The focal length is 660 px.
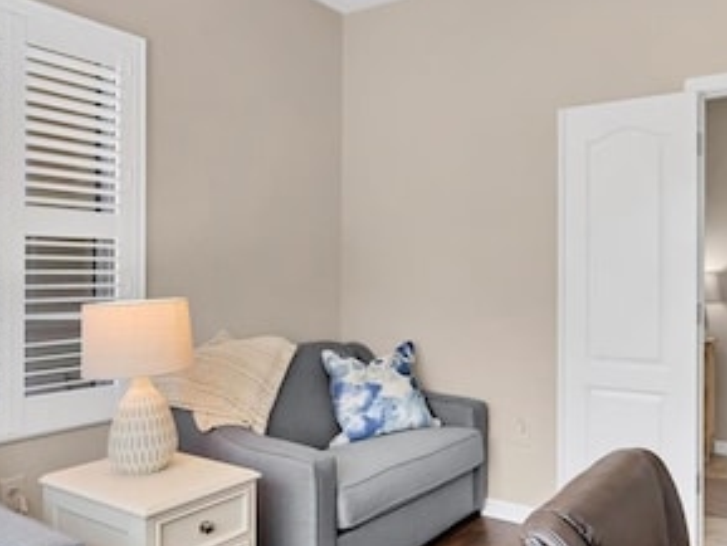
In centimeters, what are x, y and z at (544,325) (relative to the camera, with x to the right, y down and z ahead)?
(93, 27, 324)

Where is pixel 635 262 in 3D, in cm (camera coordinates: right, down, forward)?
(126, -5, 288)

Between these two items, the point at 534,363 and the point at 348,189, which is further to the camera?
the point at 348,189

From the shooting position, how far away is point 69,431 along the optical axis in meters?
2.73

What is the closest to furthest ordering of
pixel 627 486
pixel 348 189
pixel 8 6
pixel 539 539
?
pixel 539 539 → pixel 627 486 → pixel 8 6 → pixel 348 189

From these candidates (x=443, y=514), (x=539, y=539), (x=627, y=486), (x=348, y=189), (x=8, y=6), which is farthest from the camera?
(x=348, y=189)

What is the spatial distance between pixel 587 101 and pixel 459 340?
1.40 metres

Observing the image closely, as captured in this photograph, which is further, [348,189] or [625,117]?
[348,189]

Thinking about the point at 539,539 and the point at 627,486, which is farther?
the point at 627,486

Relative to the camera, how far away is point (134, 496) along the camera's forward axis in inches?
82.8

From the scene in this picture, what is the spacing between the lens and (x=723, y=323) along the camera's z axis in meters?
4.61

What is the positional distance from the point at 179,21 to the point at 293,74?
70cm

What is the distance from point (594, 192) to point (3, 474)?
2.62 m

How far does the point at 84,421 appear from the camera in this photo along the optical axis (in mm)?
2767

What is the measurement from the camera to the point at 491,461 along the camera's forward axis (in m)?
3.41

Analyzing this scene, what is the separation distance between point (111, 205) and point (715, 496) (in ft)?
11.5

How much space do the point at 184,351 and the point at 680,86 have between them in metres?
2.35

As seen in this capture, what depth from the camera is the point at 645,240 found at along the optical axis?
112 inches

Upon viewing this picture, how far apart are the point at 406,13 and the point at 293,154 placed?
103cm

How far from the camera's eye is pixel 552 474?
3.19 metres

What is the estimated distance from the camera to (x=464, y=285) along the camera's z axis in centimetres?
353

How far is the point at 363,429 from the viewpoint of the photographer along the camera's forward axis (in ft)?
10.3

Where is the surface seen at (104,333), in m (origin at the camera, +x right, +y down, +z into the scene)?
(-0.79, 0.20, 2.26)
